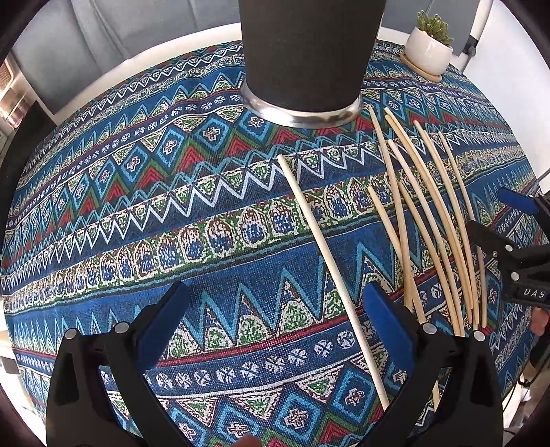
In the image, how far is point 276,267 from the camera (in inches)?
4.67

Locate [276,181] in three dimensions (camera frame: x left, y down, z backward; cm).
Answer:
(-0.2, -2.8, -13.7)

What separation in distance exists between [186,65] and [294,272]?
0.277 metres

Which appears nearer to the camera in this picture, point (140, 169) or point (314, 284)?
point (314, 284)

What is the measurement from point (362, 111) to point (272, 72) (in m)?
0.093

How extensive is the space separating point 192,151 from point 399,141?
173mm

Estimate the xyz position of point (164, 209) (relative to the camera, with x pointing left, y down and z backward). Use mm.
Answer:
(74, -10, -132)

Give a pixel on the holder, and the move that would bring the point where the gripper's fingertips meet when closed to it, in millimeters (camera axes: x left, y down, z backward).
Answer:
(303, 52), offset (-18, -141, 32)

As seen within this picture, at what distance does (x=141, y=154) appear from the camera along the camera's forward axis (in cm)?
14.9

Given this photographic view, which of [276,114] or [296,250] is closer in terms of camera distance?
[296,250]

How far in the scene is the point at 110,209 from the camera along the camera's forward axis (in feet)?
0.429

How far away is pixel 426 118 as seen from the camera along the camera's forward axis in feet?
0.540

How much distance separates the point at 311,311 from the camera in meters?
0.110

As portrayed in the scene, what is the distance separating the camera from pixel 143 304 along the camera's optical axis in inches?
4.30

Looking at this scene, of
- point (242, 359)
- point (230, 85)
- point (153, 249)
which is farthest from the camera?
point (230, 85)

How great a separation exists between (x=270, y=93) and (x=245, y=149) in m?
0.050

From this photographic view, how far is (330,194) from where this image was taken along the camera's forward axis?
133 mm

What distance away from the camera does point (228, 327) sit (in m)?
0.106
